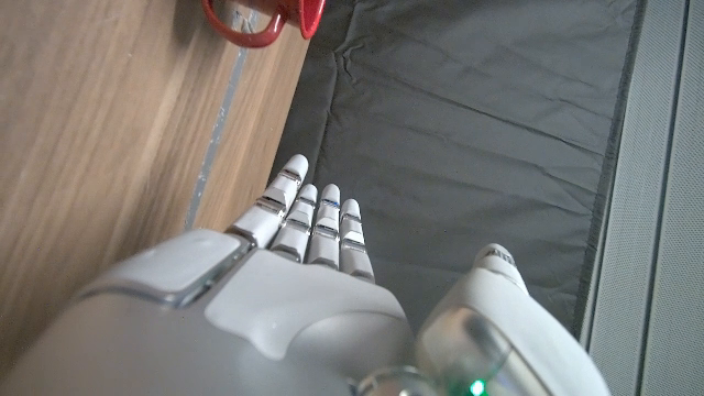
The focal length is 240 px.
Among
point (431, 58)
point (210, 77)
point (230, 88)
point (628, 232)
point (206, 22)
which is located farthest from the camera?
point (628, 232)

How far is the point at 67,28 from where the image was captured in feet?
0.351

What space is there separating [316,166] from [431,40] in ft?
1.328

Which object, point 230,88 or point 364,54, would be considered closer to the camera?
point 230,88

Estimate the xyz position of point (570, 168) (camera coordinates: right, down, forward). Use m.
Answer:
(0.579, -0.094, 0.660)

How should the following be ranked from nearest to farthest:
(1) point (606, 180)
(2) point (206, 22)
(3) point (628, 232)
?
(2) point (206, 22) → (1) point (606, 180) → (3) point (628, 232)

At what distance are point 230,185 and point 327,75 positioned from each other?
1.143 ft

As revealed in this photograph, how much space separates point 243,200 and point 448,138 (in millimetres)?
479

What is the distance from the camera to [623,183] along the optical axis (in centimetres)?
123.1

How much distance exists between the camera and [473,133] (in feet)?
2.008

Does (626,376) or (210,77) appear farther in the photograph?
(626,376)

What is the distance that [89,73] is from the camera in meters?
0.120

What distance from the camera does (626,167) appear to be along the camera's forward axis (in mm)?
1231

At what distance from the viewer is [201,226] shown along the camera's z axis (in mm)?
280

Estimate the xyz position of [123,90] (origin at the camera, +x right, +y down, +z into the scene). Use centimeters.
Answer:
(-13.4, -6.2, 14.1)

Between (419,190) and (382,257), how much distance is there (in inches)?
6.79

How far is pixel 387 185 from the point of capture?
0.571 m

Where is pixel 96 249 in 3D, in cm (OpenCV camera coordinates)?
(-16.0, 2.4, 15.1)

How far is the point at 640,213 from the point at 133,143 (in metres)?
1.773

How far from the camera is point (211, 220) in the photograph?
303 millimetres

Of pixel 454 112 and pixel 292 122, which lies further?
pixel 454 112

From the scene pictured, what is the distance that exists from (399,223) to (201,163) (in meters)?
0.426

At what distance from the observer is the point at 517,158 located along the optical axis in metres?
0.633
